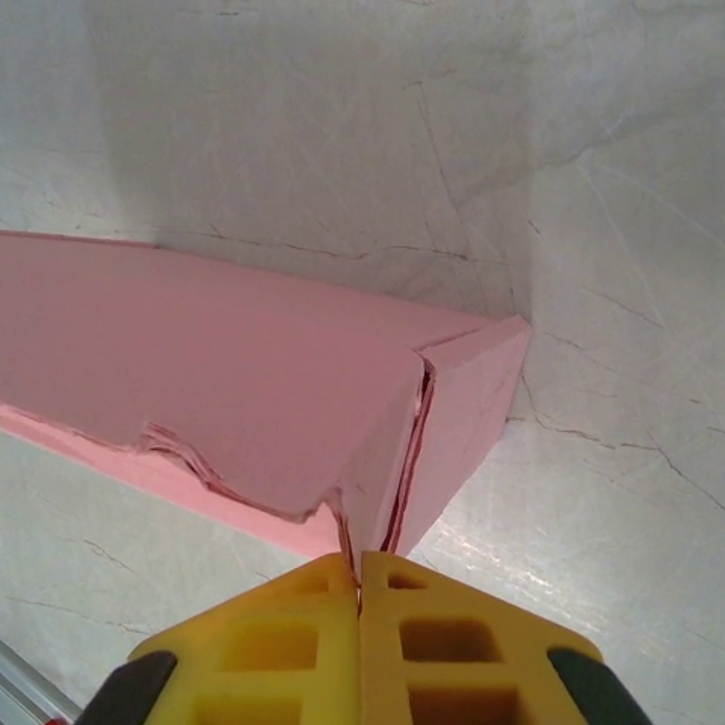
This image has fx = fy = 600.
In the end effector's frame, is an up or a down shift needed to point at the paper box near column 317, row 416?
Up.
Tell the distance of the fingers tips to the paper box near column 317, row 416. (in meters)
0.03 m.
